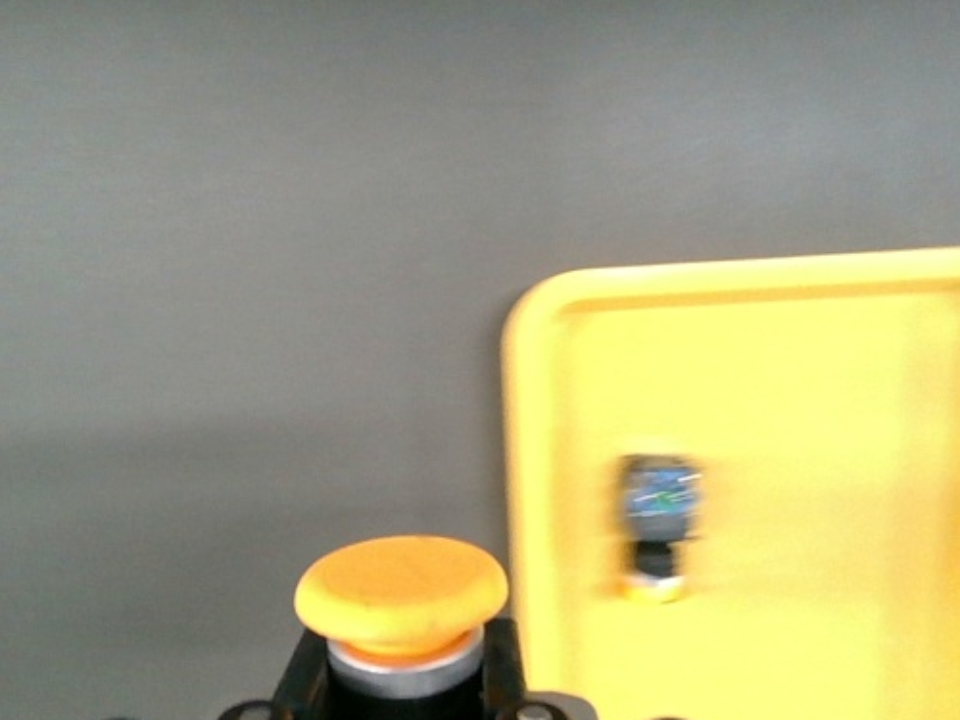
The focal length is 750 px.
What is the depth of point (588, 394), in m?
0.397
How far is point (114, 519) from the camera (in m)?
0.423
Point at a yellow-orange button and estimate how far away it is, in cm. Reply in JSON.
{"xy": [398, 598], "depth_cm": 12.6}
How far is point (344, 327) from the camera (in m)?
0.396
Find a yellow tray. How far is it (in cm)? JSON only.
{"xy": [851, 398], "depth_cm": 39.6}
